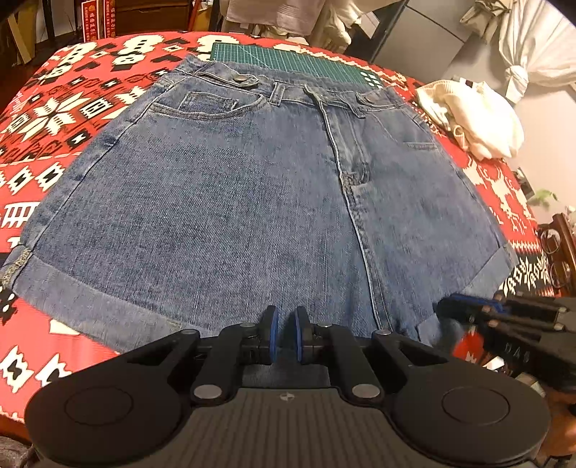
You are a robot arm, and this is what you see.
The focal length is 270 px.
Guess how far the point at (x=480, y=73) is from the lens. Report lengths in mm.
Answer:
~1052 millimetres
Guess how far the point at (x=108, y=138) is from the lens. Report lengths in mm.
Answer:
~187 millimetres
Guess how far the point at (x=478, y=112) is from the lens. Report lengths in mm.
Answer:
~326 millimetres
